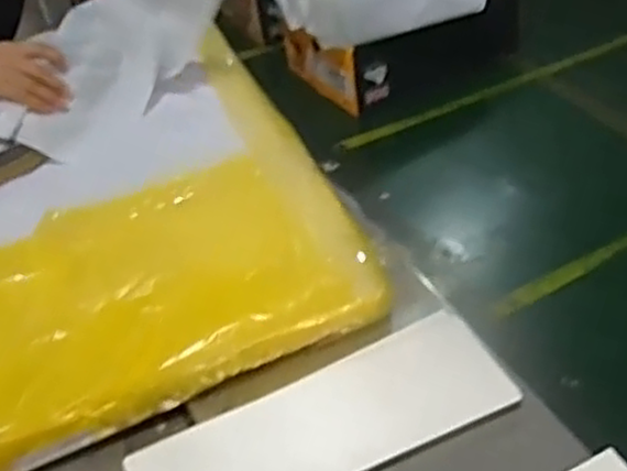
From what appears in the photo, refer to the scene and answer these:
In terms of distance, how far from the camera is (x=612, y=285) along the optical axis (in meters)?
0.858

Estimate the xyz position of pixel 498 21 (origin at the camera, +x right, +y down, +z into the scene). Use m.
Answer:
(0.280, -0.324, 1.177)

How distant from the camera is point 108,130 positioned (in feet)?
3.550

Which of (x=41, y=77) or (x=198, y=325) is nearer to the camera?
(x=198, y=325)

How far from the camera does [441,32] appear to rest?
44.95 inches

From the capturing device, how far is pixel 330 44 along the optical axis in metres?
1.104

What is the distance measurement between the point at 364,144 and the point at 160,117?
282 millimetres

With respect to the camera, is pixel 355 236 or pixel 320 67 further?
pixel 320 67

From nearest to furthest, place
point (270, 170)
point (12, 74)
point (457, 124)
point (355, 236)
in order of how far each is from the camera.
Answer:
point (355, 236) → point (270, 170) → point (12, 74) → point (457, 124)

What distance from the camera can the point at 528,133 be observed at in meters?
1.162

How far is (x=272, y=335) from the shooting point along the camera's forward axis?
737 millimetres

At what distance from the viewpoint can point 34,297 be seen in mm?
879

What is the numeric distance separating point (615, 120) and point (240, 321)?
2.353ft

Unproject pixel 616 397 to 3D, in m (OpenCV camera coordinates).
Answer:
(0.329, 0.177, 0.835)

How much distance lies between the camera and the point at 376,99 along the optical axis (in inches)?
45.50

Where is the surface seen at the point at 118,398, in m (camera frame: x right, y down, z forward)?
(-0.170, 0.143, 0.716)

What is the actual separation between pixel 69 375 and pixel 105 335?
4.7 cm

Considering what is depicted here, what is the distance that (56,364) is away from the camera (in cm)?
72.9

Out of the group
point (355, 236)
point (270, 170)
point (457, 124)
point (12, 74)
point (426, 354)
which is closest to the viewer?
point (426, 354)

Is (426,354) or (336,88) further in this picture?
(336,88)

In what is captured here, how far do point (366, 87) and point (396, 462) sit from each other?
62.9 centimetres

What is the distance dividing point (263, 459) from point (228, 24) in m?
0.948

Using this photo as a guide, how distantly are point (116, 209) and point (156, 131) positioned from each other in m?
0.193
